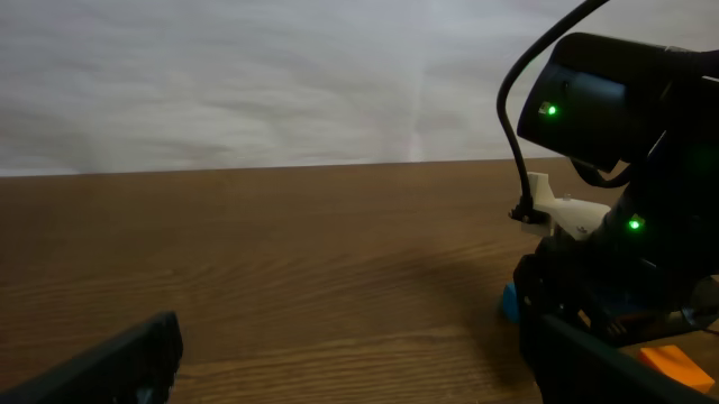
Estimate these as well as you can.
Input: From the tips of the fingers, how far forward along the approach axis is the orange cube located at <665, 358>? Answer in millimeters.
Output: 103 millimeters
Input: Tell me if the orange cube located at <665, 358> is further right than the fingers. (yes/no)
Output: yes
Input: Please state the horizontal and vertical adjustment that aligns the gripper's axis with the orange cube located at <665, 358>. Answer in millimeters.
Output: right: 193 millimeters, then down: 116 millimeters
